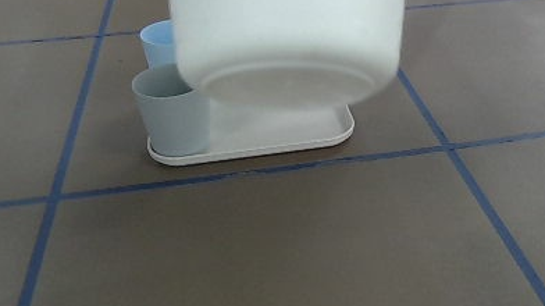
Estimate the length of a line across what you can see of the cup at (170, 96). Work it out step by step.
Real size ~ 9.7 cm
Edges: (160, 65), (190, 153)
Size in the image = sqrt((190 - 160)**2 + (153 - 65)**2) = 93 px
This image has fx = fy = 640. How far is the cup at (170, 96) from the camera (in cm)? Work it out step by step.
Depth = focal length * real size / size in the image = 640 * 9.7 / 93 = 66.8 cm
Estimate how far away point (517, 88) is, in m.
0.799
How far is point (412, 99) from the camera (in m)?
0.779
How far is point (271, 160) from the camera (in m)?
0.671
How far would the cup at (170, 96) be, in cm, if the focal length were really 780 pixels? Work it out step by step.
Depth = focal length * real size / size in the image = 780 * 9.7 / 93 = 81.4 cm
